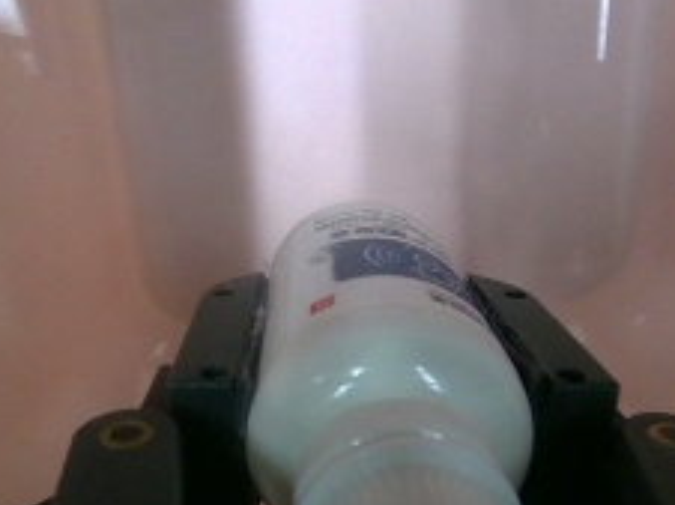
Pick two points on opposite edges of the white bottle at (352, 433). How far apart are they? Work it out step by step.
Physical size ≈ 3.2 cm
Edge pixels: (248, 436), (529, 428)
Size in pixels = √((529 - 248)² + (436 - 428)²) = 281 px
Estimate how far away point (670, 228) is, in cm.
17.8
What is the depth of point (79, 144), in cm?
17.4
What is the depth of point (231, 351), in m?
0.083
